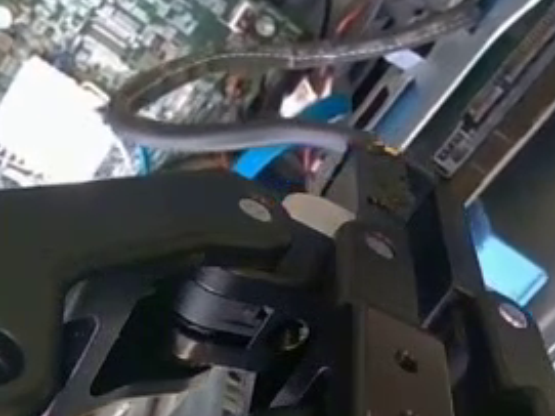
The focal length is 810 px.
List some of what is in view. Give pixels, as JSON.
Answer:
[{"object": "black disk wire", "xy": [226, 136]}]

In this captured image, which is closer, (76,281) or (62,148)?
(76,281)

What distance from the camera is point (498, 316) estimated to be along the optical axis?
0.384 ft

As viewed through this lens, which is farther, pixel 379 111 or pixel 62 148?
pixel 62 148

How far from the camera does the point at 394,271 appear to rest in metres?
0.12

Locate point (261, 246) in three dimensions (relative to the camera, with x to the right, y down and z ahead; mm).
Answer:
(-2, 5, 106)

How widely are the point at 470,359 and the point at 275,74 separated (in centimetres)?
21.4

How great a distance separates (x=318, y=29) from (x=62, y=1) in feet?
0.33

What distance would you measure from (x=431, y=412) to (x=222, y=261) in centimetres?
3.4

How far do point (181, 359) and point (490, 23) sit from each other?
5.35 inches

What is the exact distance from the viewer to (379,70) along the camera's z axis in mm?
267

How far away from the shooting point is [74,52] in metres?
0.34

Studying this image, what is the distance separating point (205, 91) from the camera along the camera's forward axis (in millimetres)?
337

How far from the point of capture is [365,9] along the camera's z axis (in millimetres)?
263

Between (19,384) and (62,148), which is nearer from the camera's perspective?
(19,384)

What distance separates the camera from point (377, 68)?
26.9cm

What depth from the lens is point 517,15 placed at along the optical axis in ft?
0.63

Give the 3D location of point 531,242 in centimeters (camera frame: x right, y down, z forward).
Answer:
(8.5, 1.2, 26.3)
